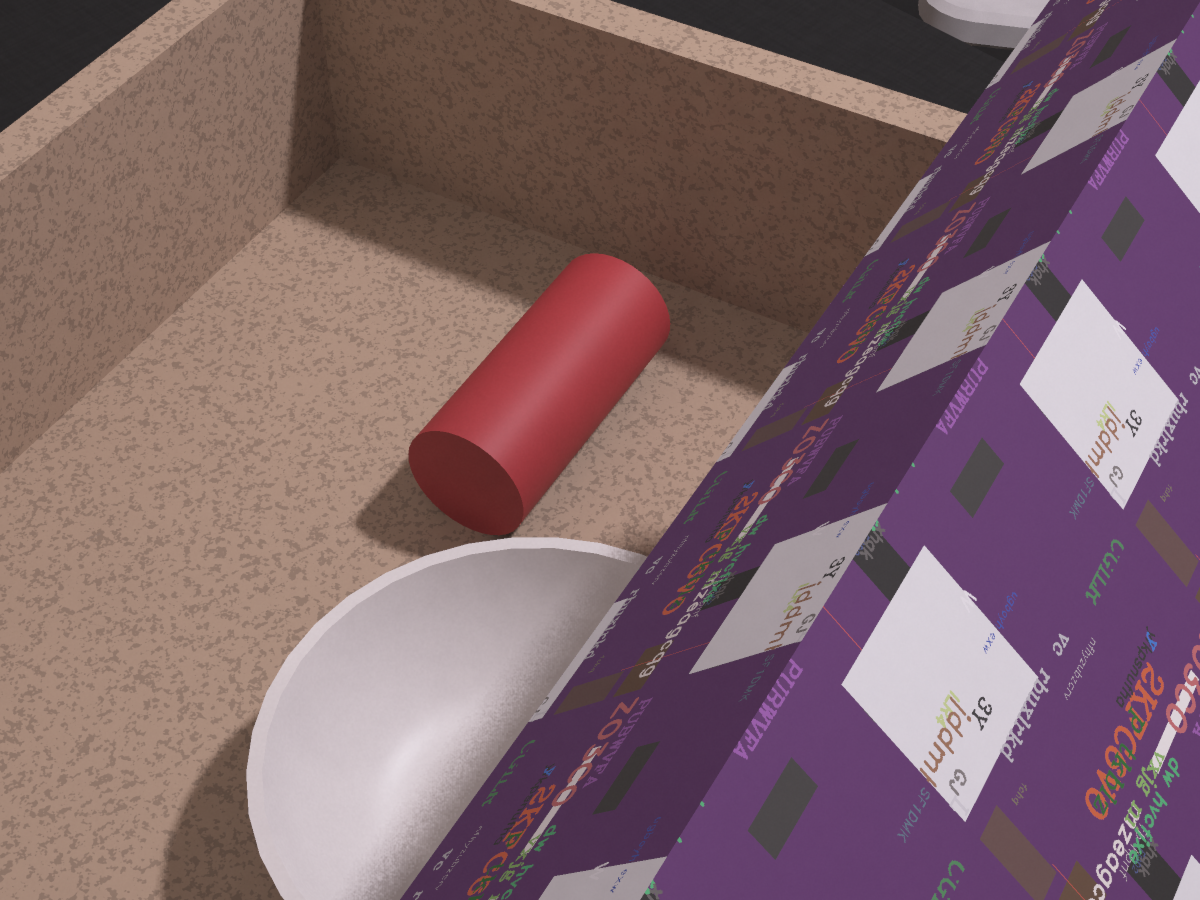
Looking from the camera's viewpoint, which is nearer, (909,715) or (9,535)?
(909,715)

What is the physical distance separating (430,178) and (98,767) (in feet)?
0.655

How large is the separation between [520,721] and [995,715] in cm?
19.8

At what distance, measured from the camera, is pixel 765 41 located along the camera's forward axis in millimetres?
574

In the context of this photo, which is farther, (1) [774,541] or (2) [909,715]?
(1) [774,541]

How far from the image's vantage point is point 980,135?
0.301 meters

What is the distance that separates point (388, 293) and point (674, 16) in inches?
6.11

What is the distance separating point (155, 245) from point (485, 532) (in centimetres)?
11.7

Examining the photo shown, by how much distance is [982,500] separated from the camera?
0.702 ft

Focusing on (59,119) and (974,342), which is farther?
(59,119)

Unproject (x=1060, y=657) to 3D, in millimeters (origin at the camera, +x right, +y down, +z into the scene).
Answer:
(53, 24, 214)

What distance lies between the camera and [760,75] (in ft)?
1.425

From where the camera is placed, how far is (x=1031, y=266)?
0.764ft

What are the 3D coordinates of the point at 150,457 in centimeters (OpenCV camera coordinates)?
(-11.0, 0.2, 45.0)

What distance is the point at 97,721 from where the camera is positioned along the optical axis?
397mm

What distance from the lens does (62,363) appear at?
452 millimetres

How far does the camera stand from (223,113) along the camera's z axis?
47.3 centimetres
